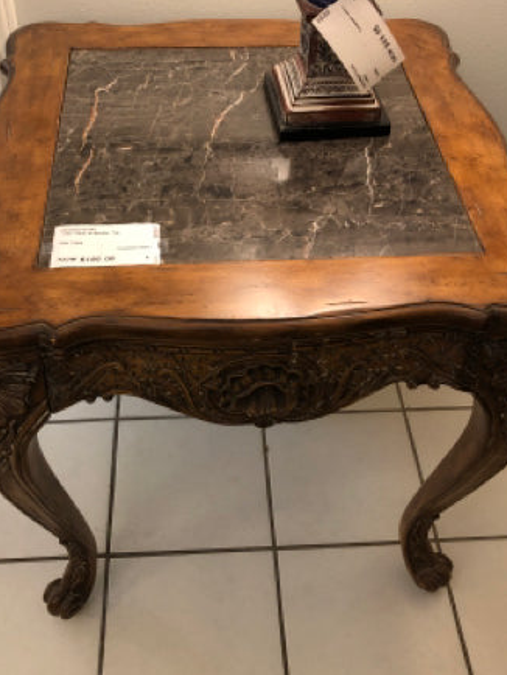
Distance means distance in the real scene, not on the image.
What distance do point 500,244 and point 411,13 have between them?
653 mm

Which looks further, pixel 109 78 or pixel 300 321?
pixel 109 78

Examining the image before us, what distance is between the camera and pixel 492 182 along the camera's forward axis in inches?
47.6

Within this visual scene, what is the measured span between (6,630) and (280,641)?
0.48 m

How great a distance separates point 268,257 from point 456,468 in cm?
49

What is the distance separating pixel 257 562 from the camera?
1592 mm

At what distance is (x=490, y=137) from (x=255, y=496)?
0.82 metres

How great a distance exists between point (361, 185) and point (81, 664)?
93 centimetres

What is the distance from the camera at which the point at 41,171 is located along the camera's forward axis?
3.94 feet

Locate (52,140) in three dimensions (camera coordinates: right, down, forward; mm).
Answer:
(-302, -295, 1251)

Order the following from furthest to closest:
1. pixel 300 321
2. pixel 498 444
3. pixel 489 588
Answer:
pixel 489 588, pixel 498 444, pixel 300 321

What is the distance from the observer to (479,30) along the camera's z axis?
1593 millimetres

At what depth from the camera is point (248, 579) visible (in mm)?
1571

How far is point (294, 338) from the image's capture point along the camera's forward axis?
3.43 feet

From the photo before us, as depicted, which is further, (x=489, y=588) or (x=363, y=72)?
(x=489, y=588)

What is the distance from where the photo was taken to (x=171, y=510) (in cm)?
166

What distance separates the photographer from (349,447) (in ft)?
5.80

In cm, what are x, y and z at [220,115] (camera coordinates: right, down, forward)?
(-5, -35, 131)

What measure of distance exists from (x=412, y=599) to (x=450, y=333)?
654 mm

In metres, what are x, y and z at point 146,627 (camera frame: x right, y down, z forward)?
(-0.19, 0.51, 1.51)

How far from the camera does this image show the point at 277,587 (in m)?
1.56

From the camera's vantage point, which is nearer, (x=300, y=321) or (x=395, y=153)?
(x=300, y=321)

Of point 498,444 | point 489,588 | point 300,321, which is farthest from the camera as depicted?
point 489,588
